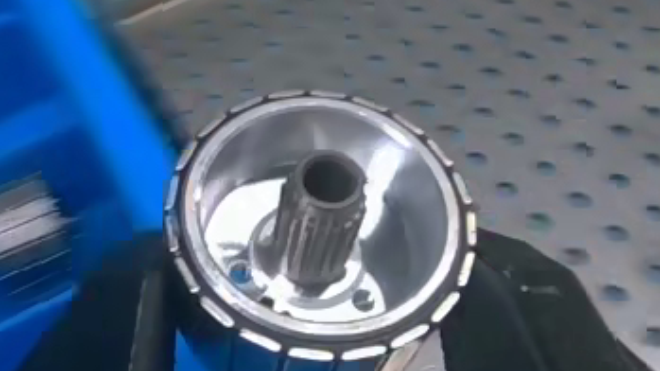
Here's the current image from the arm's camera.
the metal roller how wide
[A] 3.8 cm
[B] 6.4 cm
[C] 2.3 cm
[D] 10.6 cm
[A] 3.8 cm
